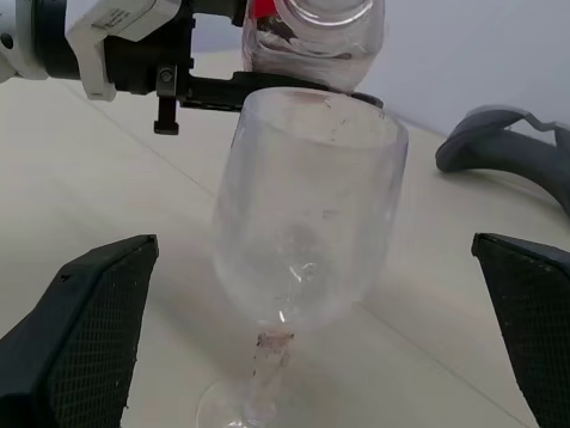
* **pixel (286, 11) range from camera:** 17 cm
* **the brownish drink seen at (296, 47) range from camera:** 18 cm
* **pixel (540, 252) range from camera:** 8 cm
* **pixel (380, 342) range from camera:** 33 cm
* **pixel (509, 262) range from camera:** 9 cm
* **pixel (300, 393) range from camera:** 28 cm
